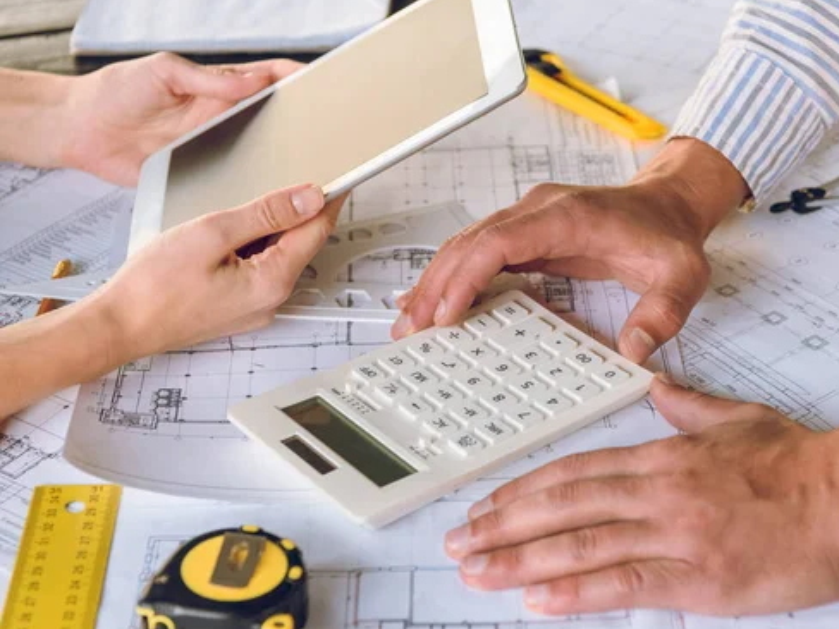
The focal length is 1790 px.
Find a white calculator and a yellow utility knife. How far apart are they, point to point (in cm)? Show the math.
White calculator: at (442, 408), depth: about 78.5 cm
Yellow utility knife: at (587, 98), depth: about 103.3 cm
Difference across the image: about 18.1 cm
Depth difference = 103.3 - 78.5 = 24.8 cm
Total distance = sqrt(difference across the image^2 + depth difference^2) = sqrt(18.1^2 + 24.8^2) = 30.7 cm
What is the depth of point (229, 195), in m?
0.880
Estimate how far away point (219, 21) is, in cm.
109.1
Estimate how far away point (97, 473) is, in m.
0.769
